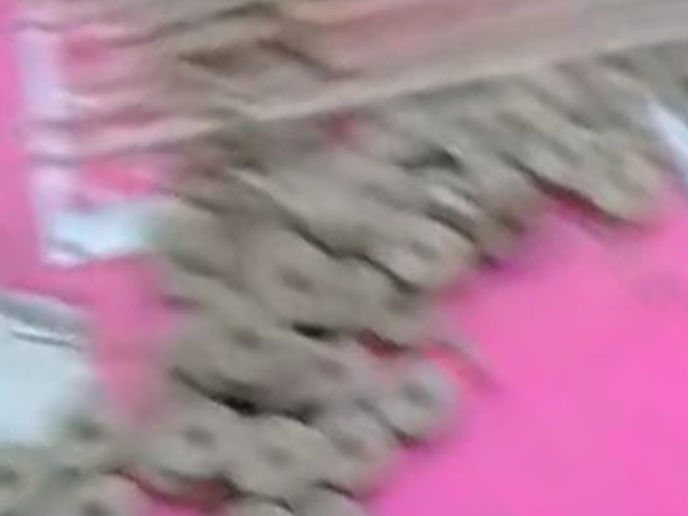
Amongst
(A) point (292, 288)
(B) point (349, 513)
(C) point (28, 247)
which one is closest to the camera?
(B) point (349, 513)

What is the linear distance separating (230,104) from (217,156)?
26mm

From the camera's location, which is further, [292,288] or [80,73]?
[80,73]

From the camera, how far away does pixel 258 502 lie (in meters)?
0.57

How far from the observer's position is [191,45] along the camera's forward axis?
0.72 meters

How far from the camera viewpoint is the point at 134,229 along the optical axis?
696 millimetres

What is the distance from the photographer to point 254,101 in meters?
0.70

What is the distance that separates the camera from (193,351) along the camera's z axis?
613mm

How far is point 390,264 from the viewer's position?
638mm

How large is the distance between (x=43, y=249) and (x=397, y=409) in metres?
0.20

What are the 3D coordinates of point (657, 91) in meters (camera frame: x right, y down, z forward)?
(0.147, -0.078, 0.679)

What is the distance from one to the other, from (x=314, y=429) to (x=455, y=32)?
0.22 m

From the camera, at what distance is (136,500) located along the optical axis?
59.0 centimetres

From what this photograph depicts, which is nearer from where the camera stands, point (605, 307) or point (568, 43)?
point (605, 307)

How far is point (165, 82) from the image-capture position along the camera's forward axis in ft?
2.37

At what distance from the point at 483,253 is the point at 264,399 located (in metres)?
0.12

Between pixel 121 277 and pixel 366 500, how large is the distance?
172mm

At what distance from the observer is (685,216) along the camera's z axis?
2.076 ft

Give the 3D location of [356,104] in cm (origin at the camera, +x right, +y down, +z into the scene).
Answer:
(0.6, -7.2, 69.4)

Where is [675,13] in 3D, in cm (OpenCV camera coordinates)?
(16.1, -11.8, 69.8)

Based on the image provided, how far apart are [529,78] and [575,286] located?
112 millimetres

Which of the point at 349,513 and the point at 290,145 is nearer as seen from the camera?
the point at 349,513

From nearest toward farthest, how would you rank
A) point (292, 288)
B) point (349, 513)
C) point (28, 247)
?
point (349, 513)
point (292, 288)
point (28, 247)
